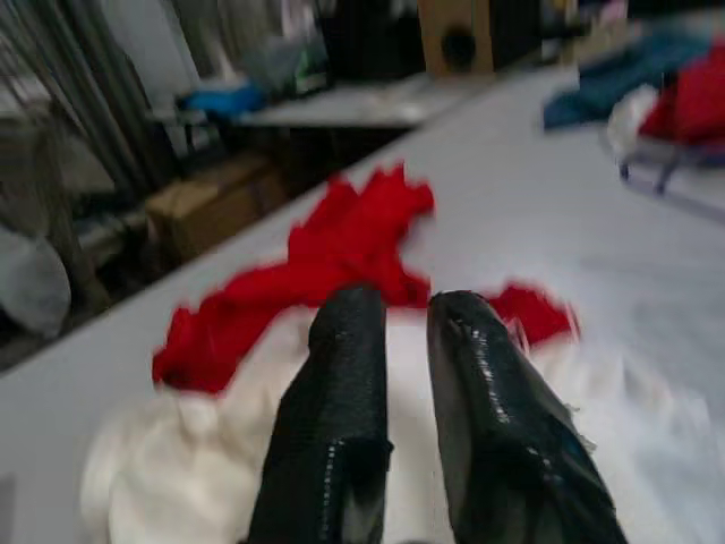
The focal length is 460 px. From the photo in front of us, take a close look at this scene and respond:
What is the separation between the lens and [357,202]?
2.111ft

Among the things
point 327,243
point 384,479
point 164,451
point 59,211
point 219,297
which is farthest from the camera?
point 59,211

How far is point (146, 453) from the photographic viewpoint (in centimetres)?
25.8

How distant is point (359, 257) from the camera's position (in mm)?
477

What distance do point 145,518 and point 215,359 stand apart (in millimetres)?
134

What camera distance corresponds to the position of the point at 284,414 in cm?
6.5

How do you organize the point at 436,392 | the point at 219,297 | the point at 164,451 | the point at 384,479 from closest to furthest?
the point at 384,479 → the point at 436,392 → the point at 164,451 → the point at 219,297

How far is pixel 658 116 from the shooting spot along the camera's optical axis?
607 millimetres

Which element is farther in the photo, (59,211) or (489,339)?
(59,211)

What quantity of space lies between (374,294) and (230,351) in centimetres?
28.8

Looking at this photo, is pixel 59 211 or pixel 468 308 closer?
pixel 468 308

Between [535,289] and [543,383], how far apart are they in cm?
36.7

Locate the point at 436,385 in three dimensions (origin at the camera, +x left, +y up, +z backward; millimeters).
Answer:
(-13, -22, -87)

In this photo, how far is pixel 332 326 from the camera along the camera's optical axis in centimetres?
7.7

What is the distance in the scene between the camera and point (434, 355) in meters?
0.090

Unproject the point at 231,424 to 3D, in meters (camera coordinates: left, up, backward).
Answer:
(0.083, -0.094, -0.280)

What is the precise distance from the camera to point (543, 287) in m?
0.445

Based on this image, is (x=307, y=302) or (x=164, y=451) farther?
(x=307, y=302)

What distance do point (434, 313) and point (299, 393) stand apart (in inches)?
1.32

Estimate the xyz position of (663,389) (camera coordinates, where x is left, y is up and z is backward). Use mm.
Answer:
(-166, -66, -254)

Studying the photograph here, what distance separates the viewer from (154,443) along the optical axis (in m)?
0.263
